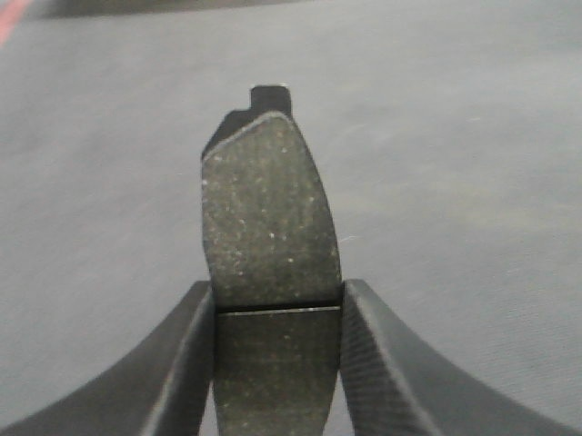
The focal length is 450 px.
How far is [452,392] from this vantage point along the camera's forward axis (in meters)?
0.070

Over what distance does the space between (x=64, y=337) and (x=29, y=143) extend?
289mm

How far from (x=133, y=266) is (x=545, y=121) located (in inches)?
19.57

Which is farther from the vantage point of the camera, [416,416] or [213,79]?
[213,79]

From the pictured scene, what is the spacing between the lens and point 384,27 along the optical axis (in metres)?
0.752

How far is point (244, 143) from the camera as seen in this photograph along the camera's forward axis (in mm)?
114

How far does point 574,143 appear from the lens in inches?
20.17

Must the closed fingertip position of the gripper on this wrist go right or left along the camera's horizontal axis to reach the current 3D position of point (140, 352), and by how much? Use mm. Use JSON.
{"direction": "left", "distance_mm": 26}

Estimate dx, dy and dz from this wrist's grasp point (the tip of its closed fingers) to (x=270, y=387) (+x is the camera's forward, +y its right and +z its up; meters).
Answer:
(0.002, -0.003, -0.022)

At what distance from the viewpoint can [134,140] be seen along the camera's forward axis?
21.47 inches

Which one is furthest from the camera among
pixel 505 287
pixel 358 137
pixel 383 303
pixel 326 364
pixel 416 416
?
pixel 358 137

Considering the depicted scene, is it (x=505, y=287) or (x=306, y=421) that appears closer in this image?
(x=306, y=421)

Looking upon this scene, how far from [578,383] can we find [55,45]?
0.812 meters

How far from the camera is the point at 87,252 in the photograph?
421mm

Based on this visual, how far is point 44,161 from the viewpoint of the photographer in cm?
52.2

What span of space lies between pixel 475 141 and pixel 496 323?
0.240 metres

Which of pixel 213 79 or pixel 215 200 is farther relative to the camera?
pixel 213 79

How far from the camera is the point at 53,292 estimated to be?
0.390 meters

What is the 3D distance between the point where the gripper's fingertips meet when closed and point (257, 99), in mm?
58

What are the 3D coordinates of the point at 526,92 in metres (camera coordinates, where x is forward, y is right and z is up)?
(0.594, 0.321, 0.139)

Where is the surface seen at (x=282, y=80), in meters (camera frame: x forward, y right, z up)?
(0.640, 0.002, 0.168)

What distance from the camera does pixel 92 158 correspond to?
52.2cm

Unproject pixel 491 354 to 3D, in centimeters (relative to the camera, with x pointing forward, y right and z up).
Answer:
(33.9, 15.7, -11.7)

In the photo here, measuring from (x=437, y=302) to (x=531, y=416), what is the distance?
32.6cm

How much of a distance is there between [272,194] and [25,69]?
0.713 m

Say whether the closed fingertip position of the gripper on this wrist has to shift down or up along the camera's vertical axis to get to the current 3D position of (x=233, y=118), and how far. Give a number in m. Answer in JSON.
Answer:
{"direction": "up", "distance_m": 0.052}

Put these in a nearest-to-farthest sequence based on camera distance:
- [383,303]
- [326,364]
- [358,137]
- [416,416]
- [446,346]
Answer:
[416,416] < [383,303] < [326,364] < [446,346] < [358,137]
